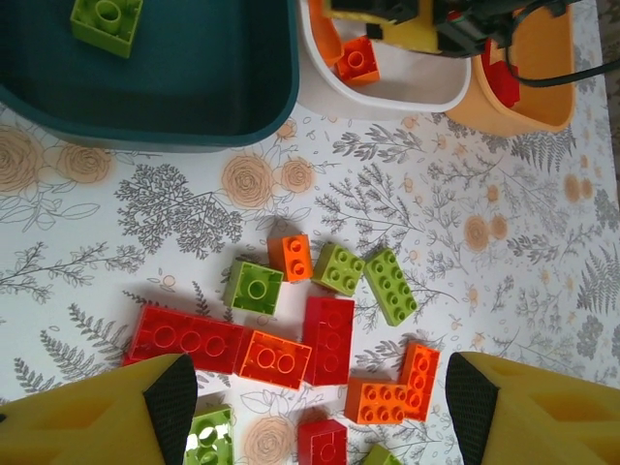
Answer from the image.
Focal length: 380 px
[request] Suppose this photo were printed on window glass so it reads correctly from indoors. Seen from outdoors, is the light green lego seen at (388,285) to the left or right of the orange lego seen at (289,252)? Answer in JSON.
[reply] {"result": "left"}
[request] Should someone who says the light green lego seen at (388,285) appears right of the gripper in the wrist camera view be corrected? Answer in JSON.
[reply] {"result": "no"}
